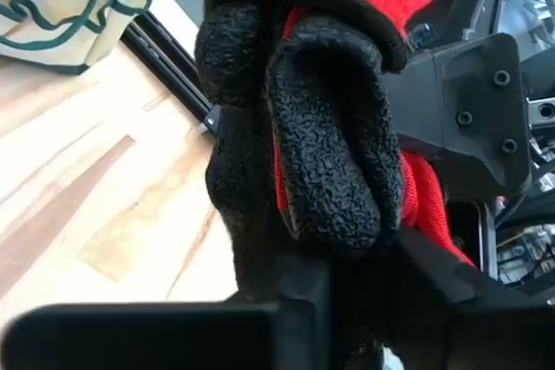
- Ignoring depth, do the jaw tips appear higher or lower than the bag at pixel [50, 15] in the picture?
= lower
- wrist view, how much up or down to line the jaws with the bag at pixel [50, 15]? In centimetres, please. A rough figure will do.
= 8 up
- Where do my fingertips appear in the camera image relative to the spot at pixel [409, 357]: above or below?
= above
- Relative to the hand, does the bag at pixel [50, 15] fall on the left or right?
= left
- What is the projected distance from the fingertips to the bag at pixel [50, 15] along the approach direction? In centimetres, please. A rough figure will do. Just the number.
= 22
